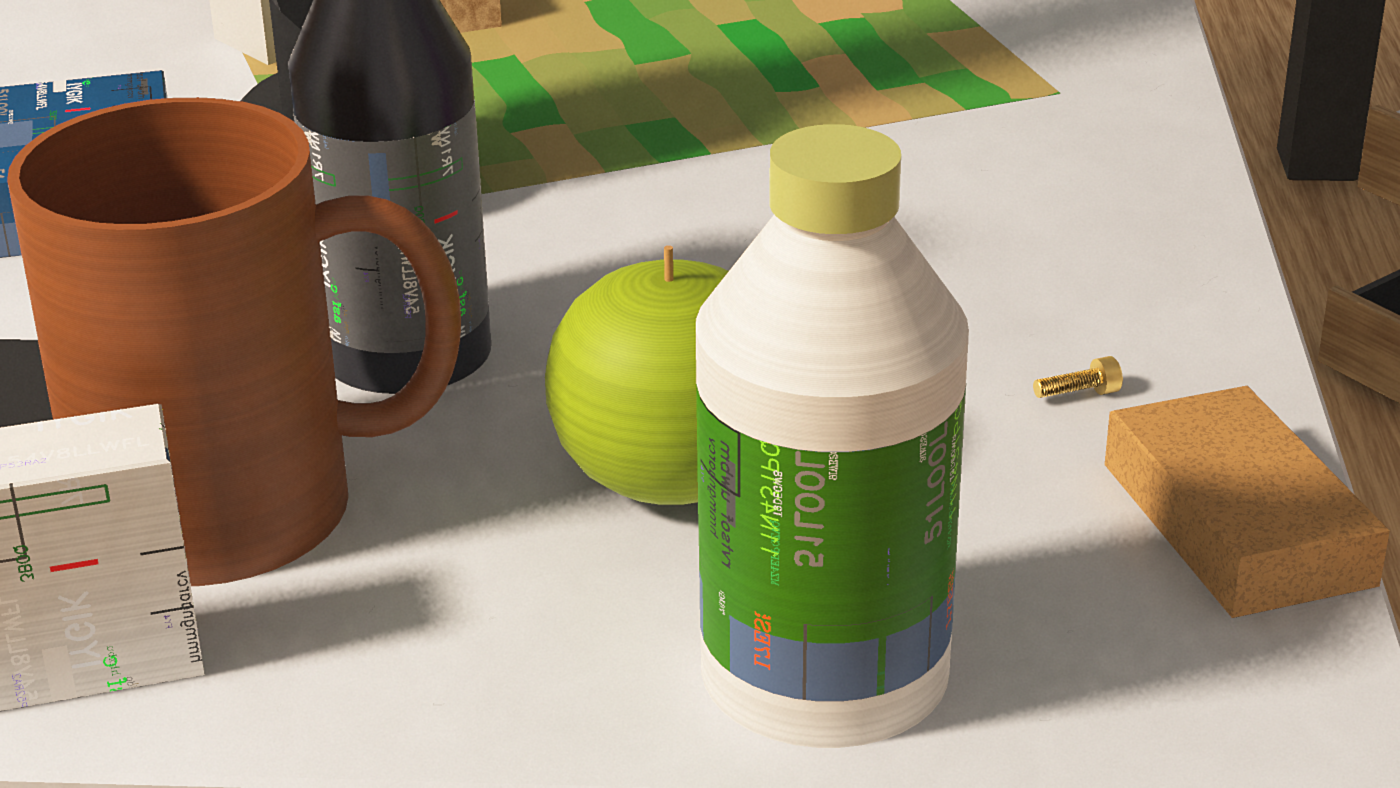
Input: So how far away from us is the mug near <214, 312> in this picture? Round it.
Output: 60cm.
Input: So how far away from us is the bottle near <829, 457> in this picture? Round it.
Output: 53cm.
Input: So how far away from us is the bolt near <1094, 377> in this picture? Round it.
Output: 71cm.
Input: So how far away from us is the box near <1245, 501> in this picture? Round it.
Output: 63cm.
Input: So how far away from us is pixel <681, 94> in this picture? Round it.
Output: 91cm.
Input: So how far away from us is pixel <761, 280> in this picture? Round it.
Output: 53cm.
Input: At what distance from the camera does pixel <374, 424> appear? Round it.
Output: 66cm.
